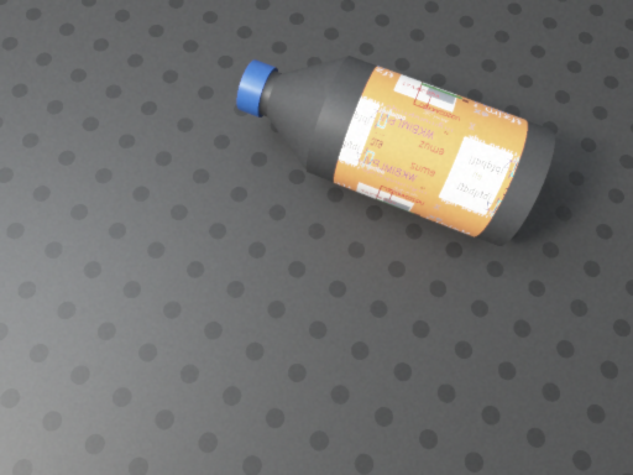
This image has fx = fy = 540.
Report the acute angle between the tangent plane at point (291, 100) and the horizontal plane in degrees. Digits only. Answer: 43
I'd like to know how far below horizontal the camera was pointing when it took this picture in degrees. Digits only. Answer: 72
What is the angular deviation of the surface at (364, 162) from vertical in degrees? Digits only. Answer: 32
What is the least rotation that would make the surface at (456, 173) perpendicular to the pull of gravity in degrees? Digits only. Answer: 37
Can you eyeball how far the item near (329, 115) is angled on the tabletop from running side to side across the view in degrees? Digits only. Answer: 22
